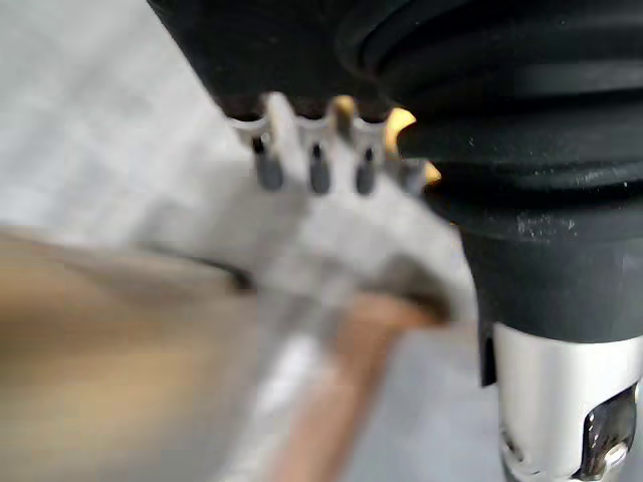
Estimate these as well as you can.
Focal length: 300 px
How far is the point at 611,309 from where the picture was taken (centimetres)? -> 5.3 centimetres
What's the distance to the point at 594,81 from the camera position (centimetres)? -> 4.4 centimetres
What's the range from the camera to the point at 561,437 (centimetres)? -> 6.4 centimetres
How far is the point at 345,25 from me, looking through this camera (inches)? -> 2.6 inches
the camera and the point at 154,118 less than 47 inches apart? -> yep
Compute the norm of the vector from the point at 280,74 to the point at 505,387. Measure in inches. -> 4.1 inches
